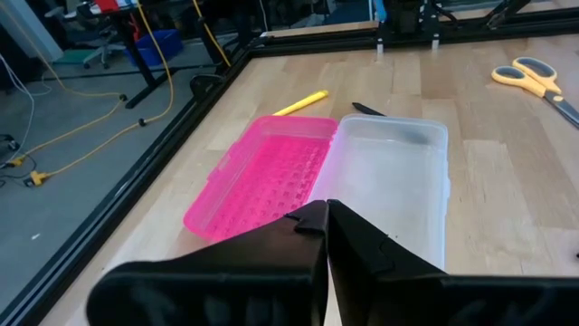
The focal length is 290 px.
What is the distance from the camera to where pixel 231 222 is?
1.168ft

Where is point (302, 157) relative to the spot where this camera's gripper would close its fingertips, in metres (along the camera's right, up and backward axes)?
(0.005, 0.032, -0.308)

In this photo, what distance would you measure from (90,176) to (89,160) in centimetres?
21.4

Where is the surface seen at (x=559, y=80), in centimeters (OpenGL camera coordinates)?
(39.8, 12.7, -43.1)

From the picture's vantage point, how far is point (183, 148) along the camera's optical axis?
496mm

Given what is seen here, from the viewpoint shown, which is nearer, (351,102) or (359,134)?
(359,134)

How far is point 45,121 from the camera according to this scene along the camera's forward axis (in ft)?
9.582

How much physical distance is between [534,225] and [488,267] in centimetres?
7.0

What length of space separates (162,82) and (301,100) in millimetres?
2937

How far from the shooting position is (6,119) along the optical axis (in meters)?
3.143

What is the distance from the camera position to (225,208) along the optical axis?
0.374 meters

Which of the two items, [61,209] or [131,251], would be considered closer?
[131,251]

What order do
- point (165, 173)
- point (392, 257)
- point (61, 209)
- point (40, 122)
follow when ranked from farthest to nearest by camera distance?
point (40, 122) → point (61, 209) → point (165, 173) → point (392, 257)

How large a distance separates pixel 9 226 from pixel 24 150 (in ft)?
3.444

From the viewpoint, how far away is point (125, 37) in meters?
2.669

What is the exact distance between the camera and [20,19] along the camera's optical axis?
358.1 cm

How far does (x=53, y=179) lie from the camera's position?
2119 mm

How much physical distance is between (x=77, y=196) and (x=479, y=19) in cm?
229.8

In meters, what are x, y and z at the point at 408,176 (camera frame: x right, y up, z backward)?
(0.141, -0.012, -0.354)

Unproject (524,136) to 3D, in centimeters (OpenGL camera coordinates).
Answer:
(29.3, 3.7, -36.5)

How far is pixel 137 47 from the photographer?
3.117m

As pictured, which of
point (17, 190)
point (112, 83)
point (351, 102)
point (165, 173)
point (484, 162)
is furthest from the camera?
point (112, 83)

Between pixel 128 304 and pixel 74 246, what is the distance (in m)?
0.409

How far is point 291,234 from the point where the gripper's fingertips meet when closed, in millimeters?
37

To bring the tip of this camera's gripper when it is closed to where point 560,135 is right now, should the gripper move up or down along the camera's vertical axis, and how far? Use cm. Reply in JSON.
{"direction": "up", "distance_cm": 5.6}

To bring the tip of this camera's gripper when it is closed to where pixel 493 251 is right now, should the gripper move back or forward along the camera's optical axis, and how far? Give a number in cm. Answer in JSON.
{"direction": "forward", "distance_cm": 16.0}

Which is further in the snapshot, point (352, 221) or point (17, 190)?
point (17, 190)
